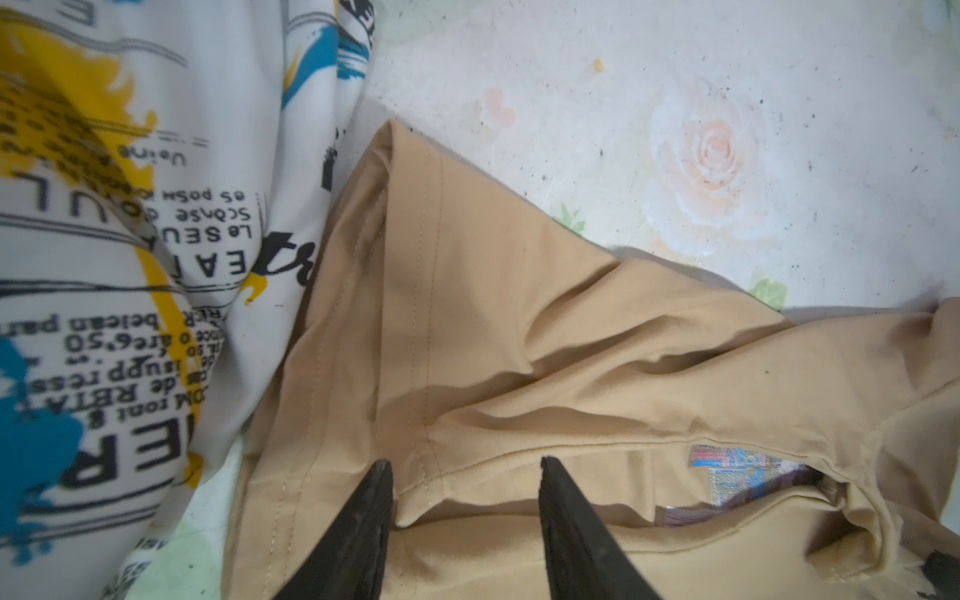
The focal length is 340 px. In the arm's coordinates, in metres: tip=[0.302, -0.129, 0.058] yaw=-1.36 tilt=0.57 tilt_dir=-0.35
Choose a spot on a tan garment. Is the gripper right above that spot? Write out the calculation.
Tan garment: at (488, 346)
Spot straight below the gripper: (434, 433)
Offset right in the image ≈ 0.022 m
Offset up in the image ≈ 0.030 m
Image right, in the arm's axes = (cos(yaw), sin(yaw)) = (cos(-1.36), sin(-1.36)) = (0.209, -0.978)
Image up, in the arm's axes = (-sin(yaw), cos(yaw)) = (0.978, 0.209)
Move = offset right * image right + offset up * image up = 0.022 * (0.209, -0.978) + 0.030 * (0.978, 0.209) = (0.034, -0.015) m
New position = tip + move = (0.302, -0.129) + (0.034, -0.015) = (0.336, -0.144) m
Distance to move = sqrt(0.034^2 + (-0.015)^2) = 0.037 m
Lined up (within 0.02 m)? 0.037 >= 0.02, so no
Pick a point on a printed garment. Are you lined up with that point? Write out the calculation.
Printed garment: at (175, 109)
Spot straight below the gripper: (434, 433)
Offset right in the image ≈ -0.071 m
Offset up in the image ≈ 0.093 m
Image right, in the arm's axes = (cos(yaw), sin(yaw)) = (cos(-1.36), sin(-1.36)) = (0.209, -0.978)
Image up, in the arm's axes = (-sin(yaw), cos(yaw)) = (0.978, 0.209)
Move = offset right * image right + offset up * image up = -0.071 * (0.209, -0.978) + 0.093 * (0.978, 0.209) = (0.076, 0.089) m
New position = tip + move = (0.302, -0.129) + (0.076, 0.089) = (0.378, -0.040) m
Distance to move = sqrt(0.076^2 + 0.089^2) = 0.117 m
Lined up (within 0.02 m)? 0.117 >= 0.02, so no
